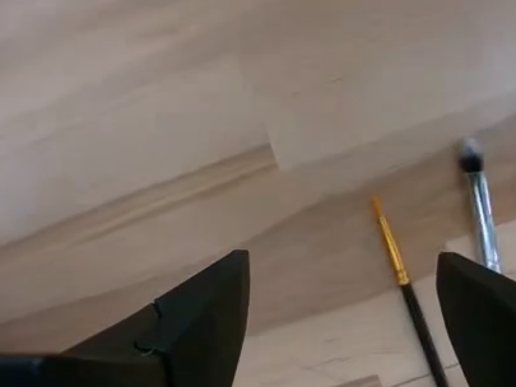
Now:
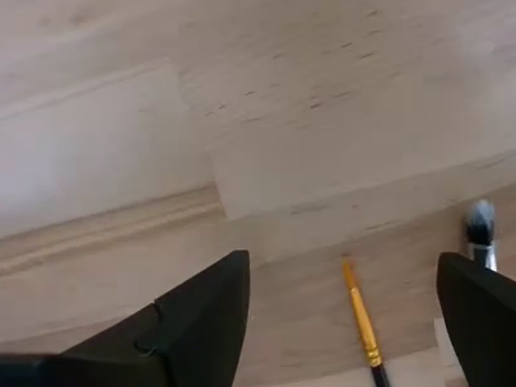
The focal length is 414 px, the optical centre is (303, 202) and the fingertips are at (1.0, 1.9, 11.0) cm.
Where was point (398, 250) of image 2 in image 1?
[413, 183]
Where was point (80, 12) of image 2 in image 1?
[169, 28]
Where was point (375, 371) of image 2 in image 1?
[405, 289]
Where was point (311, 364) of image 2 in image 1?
[352, 290]
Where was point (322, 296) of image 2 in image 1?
[356, 229]
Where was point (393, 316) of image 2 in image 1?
[415, 240]
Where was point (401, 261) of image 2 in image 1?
[417, 192]
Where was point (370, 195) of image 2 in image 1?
[386, 141]
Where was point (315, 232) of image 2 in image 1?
[347, 175]
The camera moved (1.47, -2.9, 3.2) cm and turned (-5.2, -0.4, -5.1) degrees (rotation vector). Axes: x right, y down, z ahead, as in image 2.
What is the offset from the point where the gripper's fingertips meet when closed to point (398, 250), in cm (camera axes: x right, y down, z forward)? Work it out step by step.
In image 1: (413, 183)
Lens distortion: small
Corrected for the turn = (413, 183) rotated by (5.2, 0.4, 5.1) degrees = (420, 155)
Disparity in y = 155 - 250 = -95 px
Pixels from centre = 155 - 202 = -47 px
Depth = (focal length * move down - pixels from centre * move ahead) / disparity = (414 * (-2.9) - (-47) * 3.2) / (-95) = (-1200.6 - (-150.4)) / (-95) = -1050.2 / (-95) = 11.1 cm
Right of the camera = (x - centre x) * depth / focal length = (398 - 303) * 11.1 / 414 = 2.5 cm
Down from the camera = (y - centre y) * depth / focal length = (250 - 202) * 11.1 / 414 = 1.3 cm
Offset = (right, down, depth) - fingertips = (2.5, 1.3, 11.1) - (1.0, 1.9, 11.0) = (1.5, -0.6, 0.1) cm
Between the fingers? yes
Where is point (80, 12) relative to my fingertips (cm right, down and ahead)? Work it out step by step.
In image 1: (169, 28)
Lens distortion: small
Corrected for the turn = (169, 28) rotated by (5.2, 0.4, 5.1) degrees = (185, -29)
Disparity in x = 185 - 80 = 105 px
Pixels from centre = 185 - 303 = -118 px
Depth = (focal length * move right - pixels from centre * move ahead) / disparity = (414 * 1.47 - (-118) * 3.2) / 105 = (608.58 - (-377.6)) / 105 = 986.18 / 105 = 9.4 cm
Right of the camera = (x - centre x) * depth / focal length = (80 - 303) * 9.4 / 414 = -5.1 cm
Down from the camera = (y - centre y) * depth / focal length = (12 - 202) * 9.4 / 414 = -4.3 cm
Offset = (right, down, depth) - fingertips = (-5.1, -4.3, 9.4) - (1.0, 1.9, 11.0) = (-6.1, -6.2, -1.6) cm
Between the fingers? no
